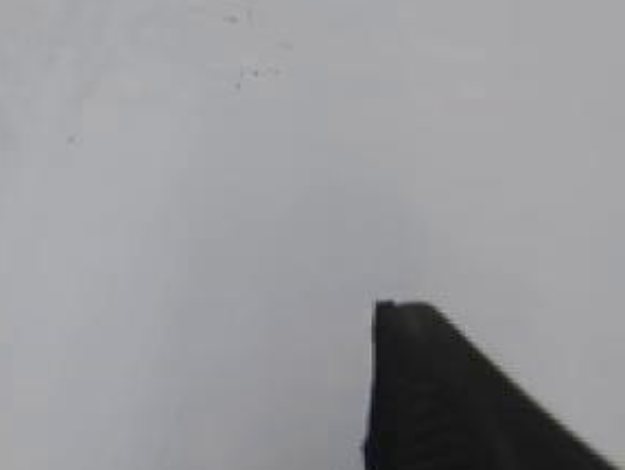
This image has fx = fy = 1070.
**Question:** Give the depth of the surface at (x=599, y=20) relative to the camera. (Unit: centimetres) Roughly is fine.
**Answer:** 49 cm

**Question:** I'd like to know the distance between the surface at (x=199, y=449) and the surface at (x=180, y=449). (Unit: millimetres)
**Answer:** 6 mm

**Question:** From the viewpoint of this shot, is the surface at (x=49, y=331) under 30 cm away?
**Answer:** No

